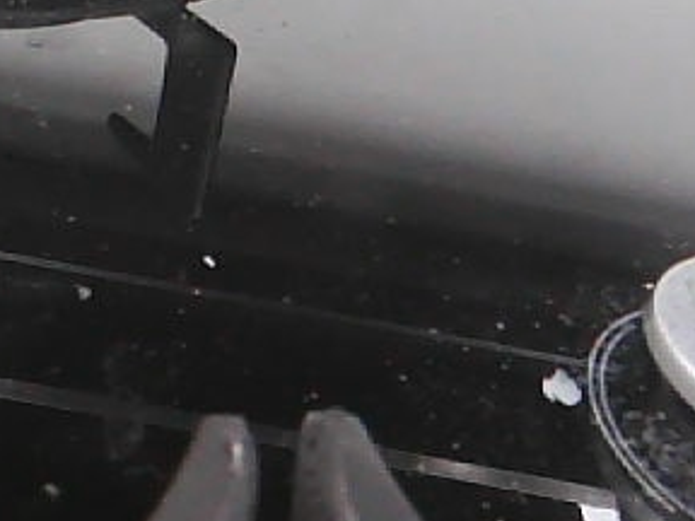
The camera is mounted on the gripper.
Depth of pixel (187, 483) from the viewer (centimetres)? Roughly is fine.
about 10 cm
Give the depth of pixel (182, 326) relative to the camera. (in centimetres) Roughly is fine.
about 19 cm
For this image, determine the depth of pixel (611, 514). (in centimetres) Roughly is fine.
about 17 cm
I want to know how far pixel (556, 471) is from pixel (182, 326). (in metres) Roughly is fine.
about 0.06 m
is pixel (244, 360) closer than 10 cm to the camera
no
